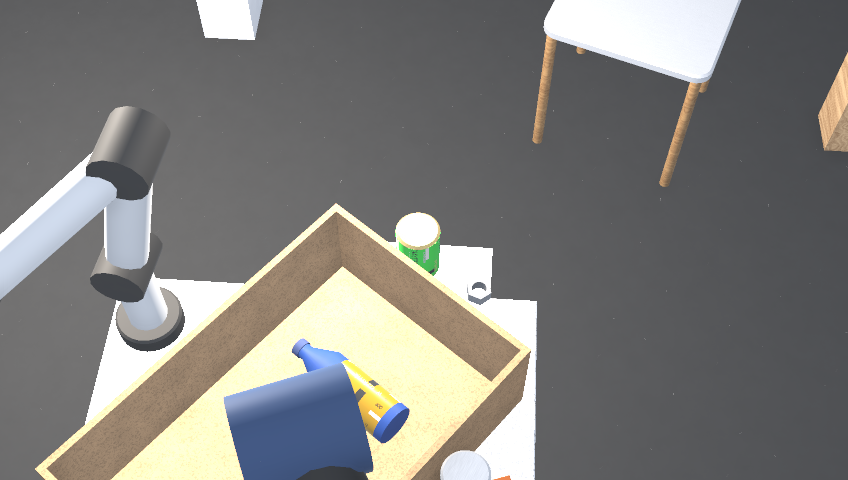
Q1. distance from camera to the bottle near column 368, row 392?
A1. roughly 1.68 metres

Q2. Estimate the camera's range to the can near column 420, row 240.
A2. roughly 1.79 metres

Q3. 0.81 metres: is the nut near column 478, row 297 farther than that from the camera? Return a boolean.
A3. true

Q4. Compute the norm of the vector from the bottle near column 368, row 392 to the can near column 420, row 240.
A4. roughly 0.27 metres

